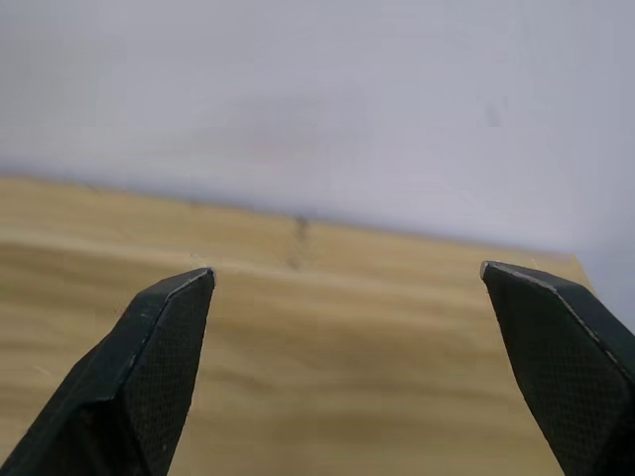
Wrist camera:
The estimated depth of the surface at (294, 207) from the camera is 29 centimetres.
Going straight from the surface at (183, 410) to the surface at (594, 320) covers 8 centimetres.
The distance between the lens and the surface at (161, 434) is 7 centimetres.
The surface at (74, 238) sits 21 centimetres from the camera.
Along the depth axis, the surface at (516, 276) lies beyond the surface at (611, 453) by 3 centimetres.
The camera depth at the surface at (183, 410) is 7 centimetres.
The surface at (594, 320) appears at a camera distance of 7 centimetres.
The vector from the surface at (161, 434) to the surface at (294, 207) has a length of 23 centimetres.
